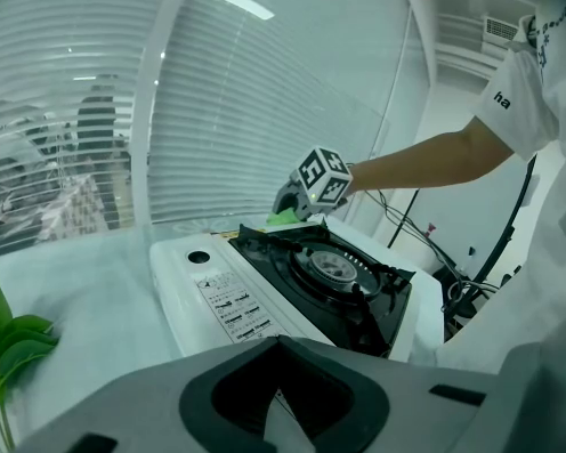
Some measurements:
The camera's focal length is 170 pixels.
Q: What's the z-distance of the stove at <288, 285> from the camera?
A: It's 6.5 inches away.
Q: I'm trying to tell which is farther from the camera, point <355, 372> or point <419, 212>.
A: Farther: point <419, 212>
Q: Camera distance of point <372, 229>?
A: About 80.1 inches.
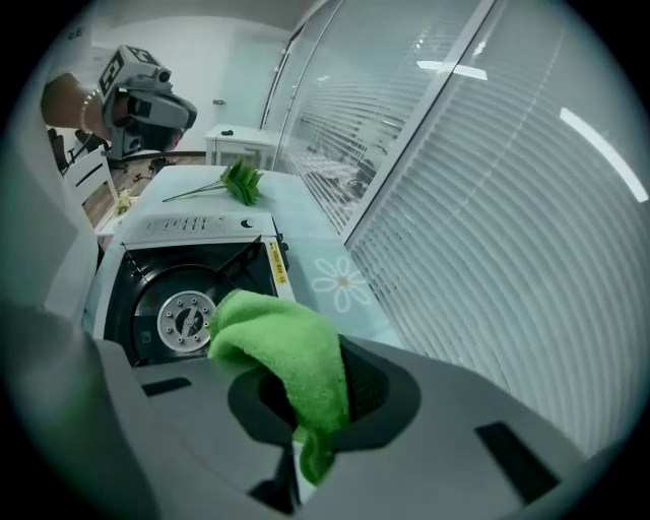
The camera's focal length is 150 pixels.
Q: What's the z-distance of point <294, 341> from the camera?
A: It's 2.9 inches away.
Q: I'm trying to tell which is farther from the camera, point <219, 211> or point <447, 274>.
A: Farther: point <219, 211>
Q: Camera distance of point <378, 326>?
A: About 12.2 inches.
